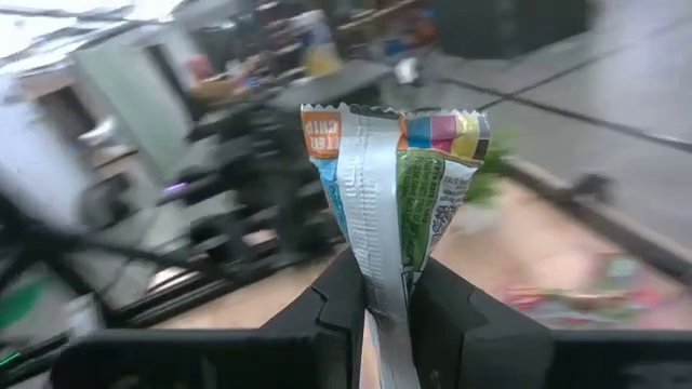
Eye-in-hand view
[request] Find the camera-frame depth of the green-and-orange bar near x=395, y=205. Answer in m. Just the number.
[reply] 0.08
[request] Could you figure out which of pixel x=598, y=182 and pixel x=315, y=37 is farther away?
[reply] pixel x=315, y=37
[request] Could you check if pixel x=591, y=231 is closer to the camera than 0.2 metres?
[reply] no
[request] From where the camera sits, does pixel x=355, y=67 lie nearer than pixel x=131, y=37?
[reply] yes
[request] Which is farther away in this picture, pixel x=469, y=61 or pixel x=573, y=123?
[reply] pixel x=469, y=61
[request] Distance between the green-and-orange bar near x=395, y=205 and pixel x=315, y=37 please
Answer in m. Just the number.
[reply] 1.37
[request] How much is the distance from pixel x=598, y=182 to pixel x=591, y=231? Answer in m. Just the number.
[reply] 0.08
